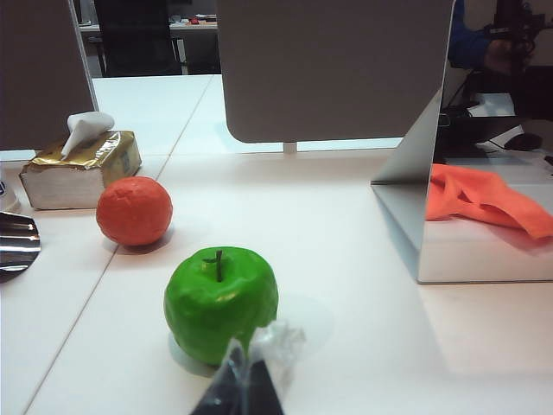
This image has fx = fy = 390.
### I'd like the distance from the camera to point x=28, y=67. I need it in cm. Number only.
57.5

### So which is further, point x=166, y=103 or point x=188, y=22?
point x=188, y=22

### Give me the depth of point x=227, y=141. I need it in cm. Number only.
71.6

### Find the distance between point x=156, y=110 and point x=164, y=202. I need it in cm. Number only.
58.4

### Need the closer of point x=107, y=45 and point x=156, y=110 to the camera.
point x=156, y=110

